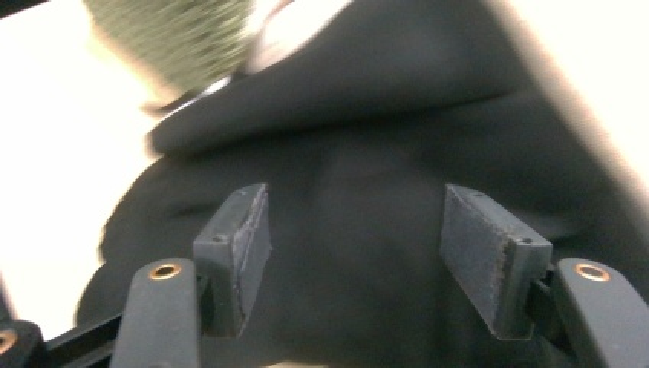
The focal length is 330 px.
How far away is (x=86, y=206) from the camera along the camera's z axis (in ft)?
0.755

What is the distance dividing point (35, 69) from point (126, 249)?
0.781 feet

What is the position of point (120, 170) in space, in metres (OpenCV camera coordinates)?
(-0.151, -0.010, 0.246)

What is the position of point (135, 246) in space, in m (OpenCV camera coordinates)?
(-0.119, 0.039, 0.209)

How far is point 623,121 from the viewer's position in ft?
0.808

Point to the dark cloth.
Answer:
(368, 190)

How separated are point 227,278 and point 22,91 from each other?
35.8 centimetres

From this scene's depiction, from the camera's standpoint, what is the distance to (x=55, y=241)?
0.217 m

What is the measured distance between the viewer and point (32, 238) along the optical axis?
0.218m

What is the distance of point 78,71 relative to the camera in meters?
0.314

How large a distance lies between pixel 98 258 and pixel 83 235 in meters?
0.023

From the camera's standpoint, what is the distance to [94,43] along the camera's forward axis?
1.100 feet

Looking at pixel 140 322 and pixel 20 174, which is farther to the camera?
pixel 20 174

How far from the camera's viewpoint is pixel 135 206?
0.727ft

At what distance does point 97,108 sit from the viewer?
285 mm

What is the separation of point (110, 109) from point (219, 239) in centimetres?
27.6

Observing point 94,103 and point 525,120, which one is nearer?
point 525,120

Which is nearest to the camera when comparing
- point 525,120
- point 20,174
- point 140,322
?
point 140,322
